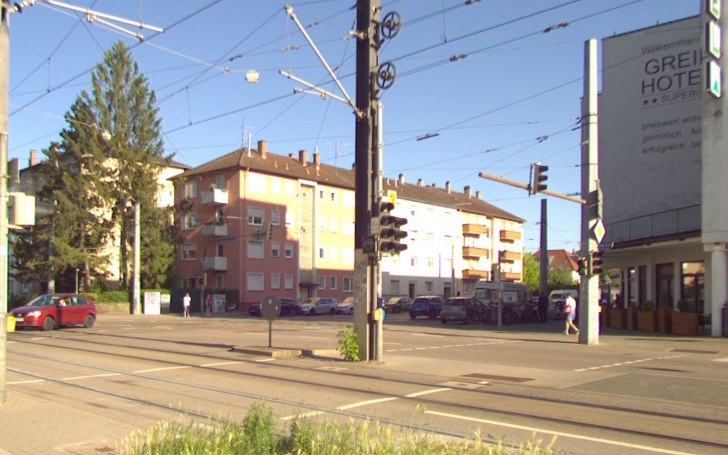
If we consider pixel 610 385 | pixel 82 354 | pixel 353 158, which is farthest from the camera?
pixel 82 354

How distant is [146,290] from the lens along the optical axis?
54.7m

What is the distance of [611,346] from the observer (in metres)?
22.3

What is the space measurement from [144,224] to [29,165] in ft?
120

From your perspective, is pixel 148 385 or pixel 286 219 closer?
pixel 148 385

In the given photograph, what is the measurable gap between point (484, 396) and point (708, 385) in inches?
162

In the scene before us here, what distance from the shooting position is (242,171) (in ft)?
178

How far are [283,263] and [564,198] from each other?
3816 centimetres

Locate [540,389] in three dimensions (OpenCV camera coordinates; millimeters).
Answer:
(2736, 2475, 10311)

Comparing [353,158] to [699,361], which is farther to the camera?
[699,361]

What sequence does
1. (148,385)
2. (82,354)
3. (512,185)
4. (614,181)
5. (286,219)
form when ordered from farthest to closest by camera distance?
1. (286,219)
2. (614,181)
3. (512,185)
4. (82,354)
5. (148,385)

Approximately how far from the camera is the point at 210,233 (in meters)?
53.6

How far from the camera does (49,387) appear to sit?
31.6 ft

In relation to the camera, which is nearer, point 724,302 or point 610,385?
point 610,385

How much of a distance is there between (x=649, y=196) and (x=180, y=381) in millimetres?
32774

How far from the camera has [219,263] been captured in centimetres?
5364

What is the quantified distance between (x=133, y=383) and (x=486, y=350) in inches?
463

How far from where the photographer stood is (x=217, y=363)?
13810mm

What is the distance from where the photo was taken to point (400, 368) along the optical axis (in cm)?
1311

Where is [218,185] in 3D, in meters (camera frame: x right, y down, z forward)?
(-12.67, -3.55, 55.51)

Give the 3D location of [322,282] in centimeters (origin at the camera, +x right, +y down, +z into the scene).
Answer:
(-404, 508, 6153)

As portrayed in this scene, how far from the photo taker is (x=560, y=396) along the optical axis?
32.3ft

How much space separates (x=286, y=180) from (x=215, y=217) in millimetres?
7406
